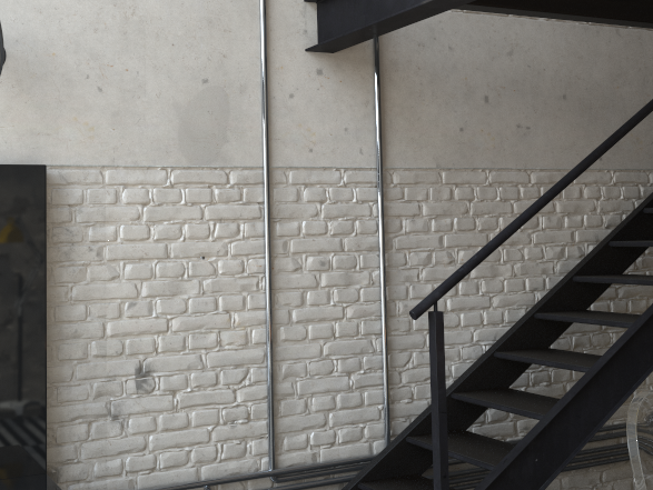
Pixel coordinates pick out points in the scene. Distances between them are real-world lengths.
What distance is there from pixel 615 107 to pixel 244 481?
2761 millimetres

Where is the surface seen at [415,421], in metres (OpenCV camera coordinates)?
(0.40, 0.78, 4.47)

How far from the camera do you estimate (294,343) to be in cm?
442

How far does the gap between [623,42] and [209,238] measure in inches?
103

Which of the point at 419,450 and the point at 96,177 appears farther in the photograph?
the point at 419,450

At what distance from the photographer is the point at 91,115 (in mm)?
3995

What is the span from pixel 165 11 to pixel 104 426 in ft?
5.65

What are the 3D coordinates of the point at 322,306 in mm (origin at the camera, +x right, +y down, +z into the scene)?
(-19, 271, 4472)

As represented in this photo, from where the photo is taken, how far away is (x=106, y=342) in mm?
4038

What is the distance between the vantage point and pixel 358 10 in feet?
13.4

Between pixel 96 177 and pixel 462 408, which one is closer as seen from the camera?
pixel 96 177

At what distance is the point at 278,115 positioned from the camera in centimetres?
437

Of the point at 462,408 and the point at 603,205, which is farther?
the point at 603,205

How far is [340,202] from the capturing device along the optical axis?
452cm

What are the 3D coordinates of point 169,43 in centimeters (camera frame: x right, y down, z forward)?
(-67, -85, 414)

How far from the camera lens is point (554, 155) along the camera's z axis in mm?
5065

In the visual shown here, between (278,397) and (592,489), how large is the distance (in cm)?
186

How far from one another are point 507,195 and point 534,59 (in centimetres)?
73

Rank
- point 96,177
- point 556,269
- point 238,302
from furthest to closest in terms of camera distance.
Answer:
point 556,269
point 238,302
point 96,177

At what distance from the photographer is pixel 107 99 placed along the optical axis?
13.2ft

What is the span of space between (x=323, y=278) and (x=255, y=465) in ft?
2.79

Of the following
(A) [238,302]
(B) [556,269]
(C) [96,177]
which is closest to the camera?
(C) [96,177]

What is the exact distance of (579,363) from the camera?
4.15 meters
